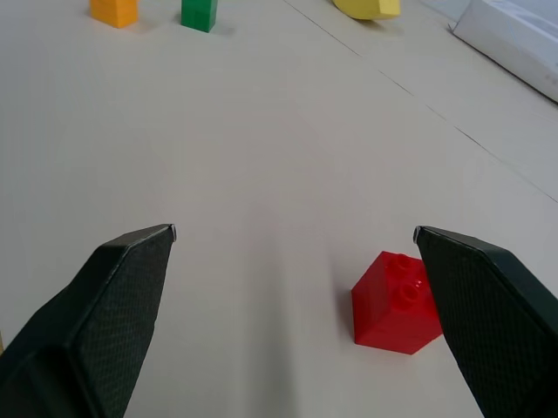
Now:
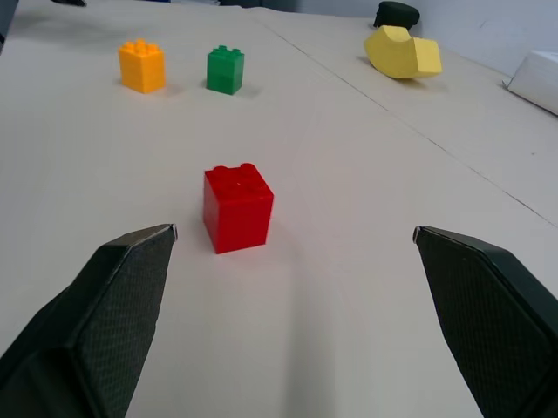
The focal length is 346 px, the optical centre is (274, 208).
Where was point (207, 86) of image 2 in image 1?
[182, 22]
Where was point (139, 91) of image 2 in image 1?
[111, 26]
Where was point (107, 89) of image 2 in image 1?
[76, 21]
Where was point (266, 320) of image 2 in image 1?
[288, 235]
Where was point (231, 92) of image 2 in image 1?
[206, 30]
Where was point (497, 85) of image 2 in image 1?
[444, 29]
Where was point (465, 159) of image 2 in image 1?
[424, 99]
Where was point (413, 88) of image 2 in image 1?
[373, 30]
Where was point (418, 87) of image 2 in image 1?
[377, 29]
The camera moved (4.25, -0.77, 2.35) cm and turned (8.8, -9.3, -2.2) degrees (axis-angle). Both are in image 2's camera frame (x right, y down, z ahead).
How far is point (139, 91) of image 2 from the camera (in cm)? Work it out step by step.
In image 1: (111, 26)
Lens distortion: small
Corrected for the turn = (111, 26) rotated by (-8.8, 9.3, 2.2) degrees = (188, 93)
Shift in x = 188 − 139 = 49 px
Pixels from centre = 188 − 274 = -86 px
Depth = (focal length × move right − pixels from centre × move ahead) ÷ shift = (346 × 4.25 − (-86) × 2.35) ÷ 49 = (1470.5 − (-202.1)) ÷ 49 = 1672.6 ÷ 49 = 34.1 cm
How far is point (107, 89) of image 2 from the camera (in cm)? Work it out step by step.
In image 1: (76, 21)
Lens distortion: small
Corrected for the turn = (76, 21) rotated by (-8.8, 9.3, 2.2) degrees = (160, 90)
Shift in x = 160 − 107 = 53 px
Pixels from centre = 160 − 274 = -114 px
Depth = (focal length × move right − pixels from centre × move ahead) ÷ shift = (346 × 4.25 − (-114) × 2.35) ÷ 53 = (1470.5 − (-267.9)) ÷ 53 = 1738.4 ÷ 53 = 32.8 cm
